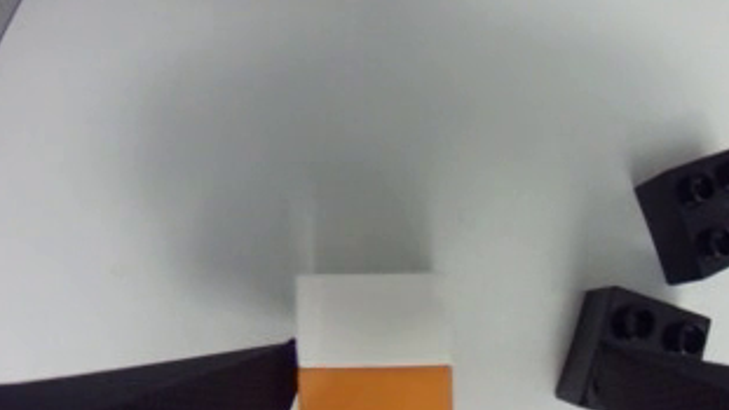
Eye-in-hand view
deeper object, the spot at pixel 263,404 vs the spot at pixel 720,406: The spot at pixel 263,404.
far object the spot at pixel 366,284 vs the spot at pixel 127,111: The spot at pixel 127,111.
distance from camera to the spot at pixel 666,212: 128 mm.
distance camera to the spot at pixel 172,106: 152 mm.
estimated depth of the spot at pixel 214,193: 146 mm.
